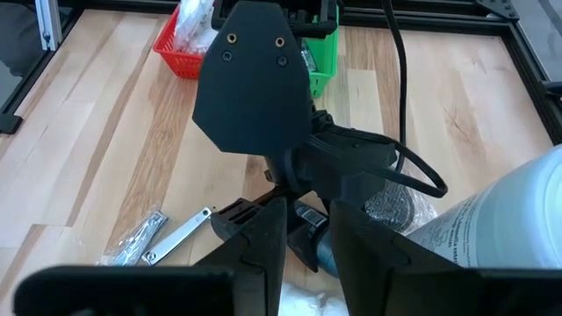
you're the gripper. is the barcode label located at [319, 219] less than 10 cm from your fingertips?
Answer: no
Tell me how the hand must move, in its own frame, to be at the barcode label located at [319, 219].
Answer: right by 2.6 cm; down by 9.9 cm; forward by 14.8 cm
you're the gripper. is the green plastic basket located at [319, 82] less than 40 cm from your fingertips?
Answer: yes
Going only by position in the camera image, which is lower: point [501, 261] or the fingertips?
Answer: point [501, 261]
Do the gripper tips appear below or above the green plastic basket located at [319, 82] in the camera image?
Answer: below
